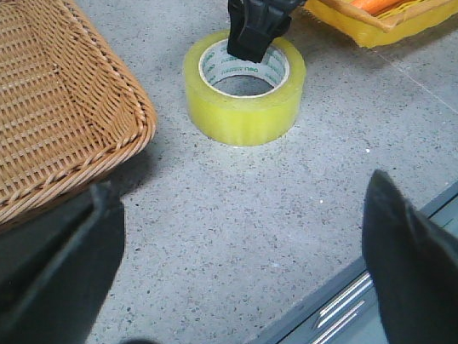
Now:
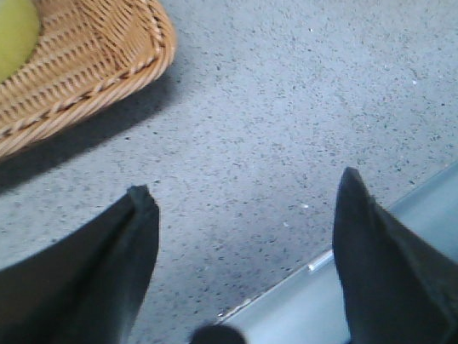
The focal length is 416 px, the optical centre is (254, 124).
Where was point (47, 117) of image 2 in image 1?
[41, 188]
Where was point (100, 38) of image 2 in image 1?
[90, 125]
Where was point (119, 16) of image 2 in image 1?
[109, 104]
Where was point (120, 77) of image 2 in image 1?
[107, 151]
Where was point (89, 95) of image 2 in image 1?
[80, 168]
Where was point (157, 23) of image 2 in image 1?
[142, 106]
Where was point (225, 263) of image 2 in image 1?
[201, 324]
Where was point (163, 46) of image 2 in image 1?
[146, 124]
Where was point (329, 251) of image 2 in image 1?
[300, 306]
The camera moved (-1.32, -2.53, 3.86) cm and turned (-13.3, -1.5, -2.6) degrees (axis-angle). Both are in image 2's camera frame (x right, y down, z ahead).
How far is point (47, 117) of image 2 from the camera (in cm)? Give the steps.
In image 1: (41, 188)
Lens distortion: small
Without the rotation = (41, 188) rotated by (13.3, 1.5, 2.6) degrees = (55, 81)
Parallax in y = 81 - 117 = -36 px
Pixels from centre = 81 - 124 = -43 px
Depth = (focal length * move down - pixels from centre * move ahead) / parallax = (416 * (-2.53) - (-43) * 3.86) / (-36) = (-1052.48 - (-165.98)) / (-36) = -886.5 / (-36) = 24.6 cm
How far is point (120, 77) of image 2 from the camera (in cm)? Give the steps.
In image 1: (107, 151)
Lens distortion: small
Without the rotation = (107, 151) rotated by (13.3, 1.5, 2.6) degrees = (118, 47)
Parallax in y = 47 - 77 = -30 px
Pixels from centre = 47 - 124 = -77 px
Depth = (focal length * move down - pixels from centre * move ahead) / parallax = (416 * (-2.53) - (-77) * 3.86) / (-30) = (-1052.48 - (-297.22)) / (-30) = -755.26 / (-30) = 25.2 cm
